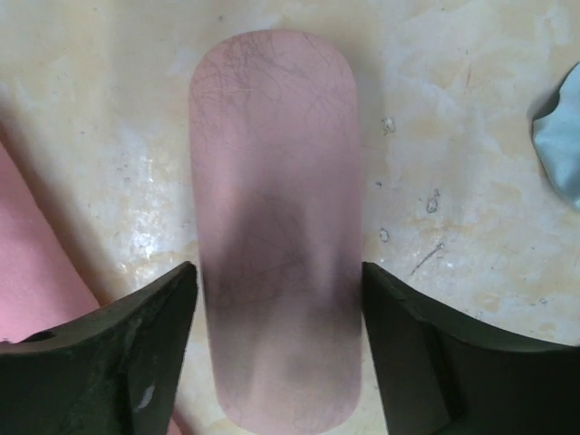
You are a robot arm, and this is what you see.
Operator: How far must the fingertips go to be at the small light blue cloth at (556, 130), in inches?
Robot: 4.9 in
